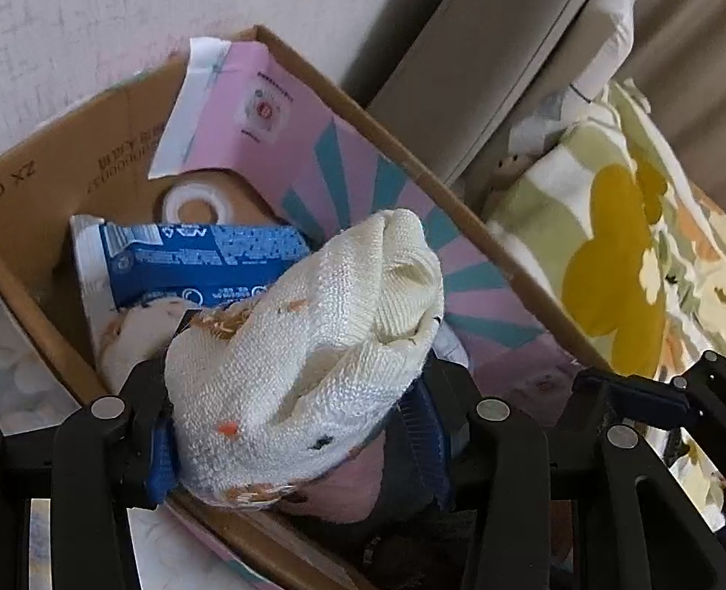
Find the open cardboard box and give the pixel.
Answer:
(21, 193)

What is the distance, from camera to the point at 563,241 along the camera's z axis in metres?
0.499

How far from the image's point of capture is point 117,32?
142mm

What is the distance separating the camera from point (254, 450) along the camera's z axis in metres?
0.083

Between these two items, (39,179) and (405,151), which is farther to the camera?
(405,151)

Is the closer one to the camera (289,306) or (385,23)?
(289,306)

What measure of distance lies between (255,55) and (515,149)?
0.438m

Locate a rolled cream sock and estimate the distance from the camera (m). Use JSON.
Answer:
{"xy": [309, 361], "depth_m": 0.087}

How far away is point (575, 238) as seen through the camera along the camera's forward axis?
0.497 metres

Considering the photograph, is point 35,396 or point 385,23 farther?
point 385,23

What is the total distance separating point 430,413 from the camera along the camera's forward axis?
89 mm

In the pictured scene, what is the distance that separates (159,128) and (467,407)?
0.198m

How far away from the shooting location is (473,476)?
7.5cm

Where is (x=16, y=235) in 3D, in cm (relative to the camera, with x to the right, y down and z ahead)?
(-15.5, -2.2, 16.0)

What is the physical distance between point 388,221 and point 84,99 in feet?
0.495

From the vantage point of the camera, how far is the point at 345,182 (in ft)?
0.813

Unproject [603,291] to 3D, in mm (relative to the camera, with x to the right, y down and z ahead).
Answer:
(292, 5, 496)

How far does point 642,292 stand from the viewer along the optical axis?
1.663ft

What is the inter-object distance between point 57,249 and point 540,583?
0.235m
